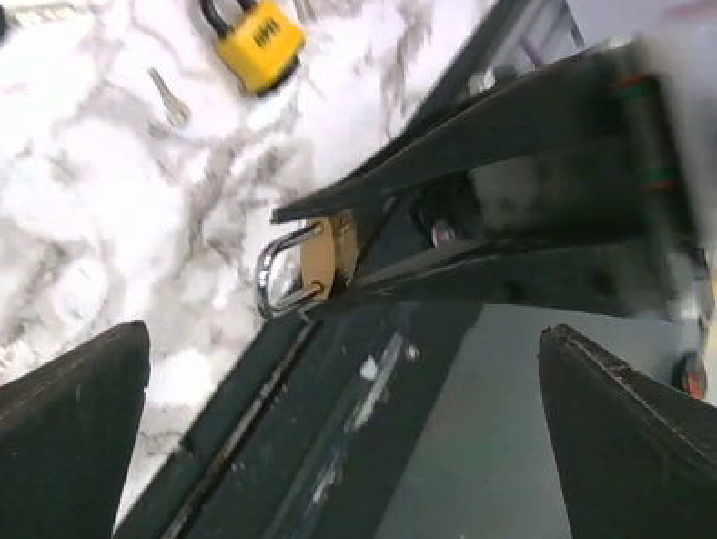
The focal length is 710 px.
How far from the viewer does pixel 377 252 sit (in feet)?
1.690

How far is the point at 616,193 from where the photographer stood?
0.194m

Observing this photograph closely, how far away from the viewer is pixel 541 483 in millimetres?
642

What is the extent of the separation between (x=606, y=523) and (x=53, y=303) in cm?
29.1

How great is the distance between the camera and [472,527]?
558 millimetres

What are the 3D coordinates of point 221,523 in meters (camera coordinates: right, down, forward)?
(-0.075, 0.138, 0.392)

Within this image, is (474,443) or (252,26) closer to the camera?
(252,26)

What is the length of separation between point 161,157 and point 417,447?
275mm

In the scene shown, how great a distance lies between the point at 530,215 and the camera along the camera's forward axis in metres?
0.237

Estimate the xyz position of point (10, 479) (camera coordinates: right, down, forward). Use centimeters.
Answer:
(-4.6, 2.8, 9.5)

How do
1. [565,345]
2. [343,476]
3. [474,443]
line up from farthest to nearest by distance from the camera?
[474,443]
[343,476]
[565,345]

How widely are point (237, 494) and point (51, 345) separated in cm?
13.7

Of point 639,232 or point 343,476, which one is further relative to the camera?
point 343,476

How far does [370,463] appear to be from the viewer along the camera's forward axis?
479mm

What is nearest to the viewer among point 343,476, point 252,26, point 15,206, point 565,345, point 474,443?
point 565,345

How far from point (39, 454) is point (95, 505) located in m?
0.025

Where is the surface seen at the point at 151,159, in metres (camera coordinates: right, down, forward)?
(-0.110, -0.059, 0.381)

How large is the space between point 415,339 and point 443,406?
0.060 m

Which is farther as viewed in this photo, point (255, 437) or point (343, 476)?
point (343, 476)

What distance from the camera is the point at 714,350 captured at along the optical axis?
9.445 feet

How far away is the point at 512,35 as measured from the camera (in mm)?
703

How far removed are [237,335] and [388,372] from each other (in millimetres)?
133

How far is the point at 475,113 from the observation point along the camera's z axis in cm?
20.2
